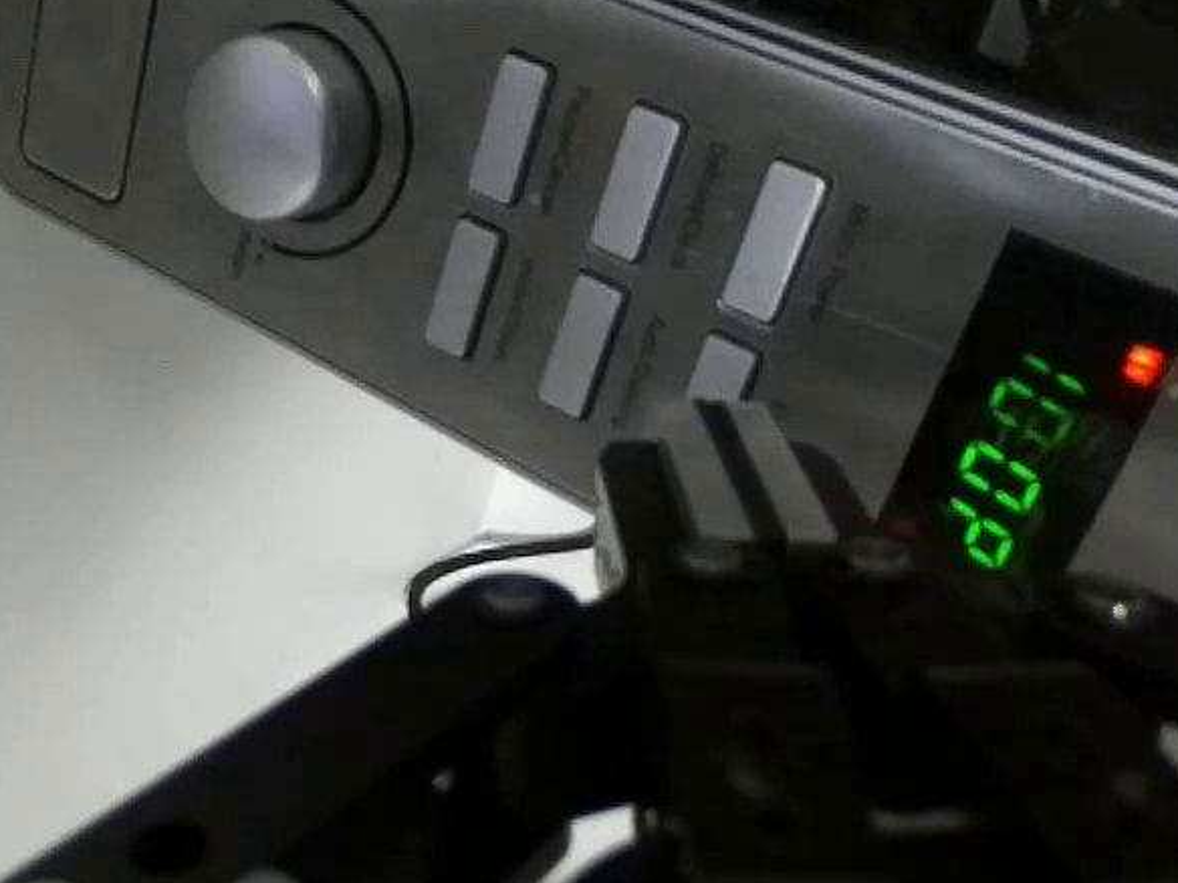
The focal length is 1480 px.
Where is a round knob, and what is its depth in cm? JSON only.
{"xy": [279, 125], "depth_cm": 24.6}
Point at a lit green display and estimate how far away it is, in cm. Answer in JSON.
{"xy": [1041, 410], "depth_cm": 20.1}
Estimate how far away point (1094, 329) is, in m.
0.19
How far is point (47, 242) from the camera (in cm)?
36.5
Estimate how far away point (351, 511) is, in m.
0.60
